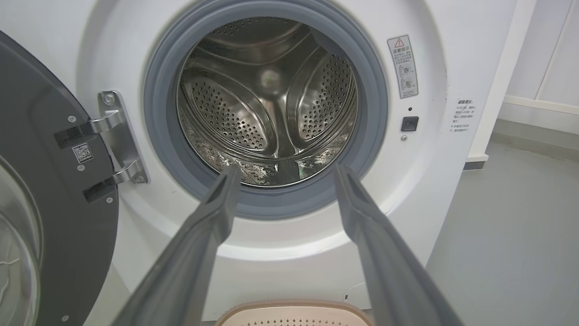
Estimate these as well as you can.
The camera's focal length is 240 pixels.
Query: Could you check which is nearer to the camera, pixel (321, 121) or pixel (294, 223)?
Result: Pixel (294, 223).
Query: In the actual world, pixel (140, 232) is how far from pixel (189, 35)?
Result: Approximately 0.329 m.
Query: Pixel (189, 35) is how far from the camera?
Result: Approximately 0.278 m.
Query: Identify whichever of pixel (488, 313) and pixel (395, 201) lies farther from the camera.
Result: Pixel (488, 313).
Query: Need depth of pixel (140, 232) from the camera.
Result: Approximately 0.405 m.
